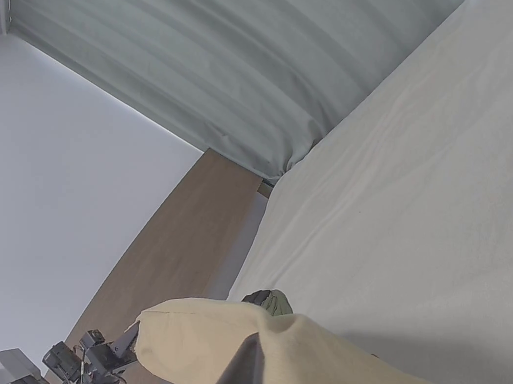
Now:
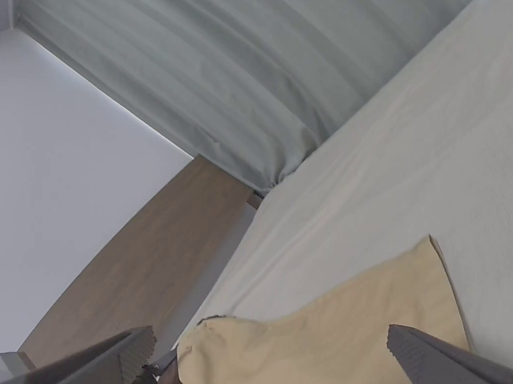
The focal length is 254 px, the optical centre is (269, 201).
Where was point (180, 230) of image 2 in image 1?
[201, 221]
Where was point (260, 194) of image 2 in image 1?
[269, 182]
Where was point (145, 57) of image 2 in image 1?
[152, 57]
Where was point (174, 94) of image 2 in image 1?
[183, 92]
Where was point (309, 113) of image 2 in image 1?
[314, 106]
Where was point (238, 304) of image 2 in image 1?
[277, 280]
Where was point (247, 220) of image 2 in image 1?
[261, 207]
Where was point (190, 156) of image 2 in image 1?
[200, 150]
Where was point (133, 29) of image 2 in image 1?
[138, 30]
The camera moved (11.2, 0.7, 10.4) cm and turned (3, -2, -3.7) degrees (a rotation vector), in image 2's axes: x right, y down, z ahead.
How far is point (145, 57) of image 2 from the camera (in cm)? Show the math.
Match in image 1: (152, 57)
Lens distortion: too large to triangulate
Depth by eye ≈ 115.6 cm
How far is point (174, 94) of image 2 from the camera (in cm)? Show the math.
Match in image 1: (183, 92)
Lens distortion: too large to triangulate
Depth by eye ≈ 124.9 cm
